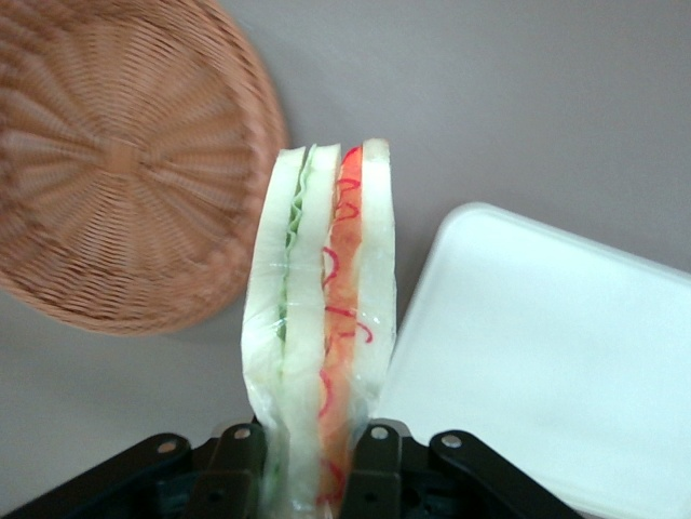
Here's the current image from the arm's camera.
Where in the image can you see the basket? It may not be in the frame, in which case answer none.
(109, 162)
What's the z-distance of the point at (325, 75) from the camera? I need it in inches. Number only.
13.8
